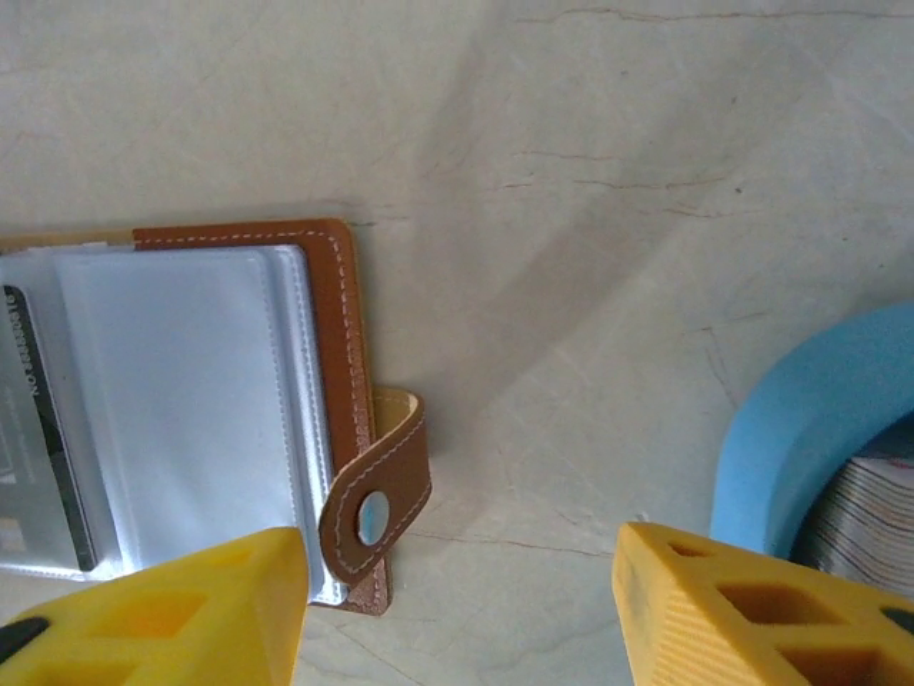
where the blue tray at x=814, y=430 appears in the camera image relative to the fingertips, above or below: Above.
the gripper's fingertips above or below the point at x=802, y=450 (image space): Below.
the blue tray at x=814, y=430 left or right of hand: Right.
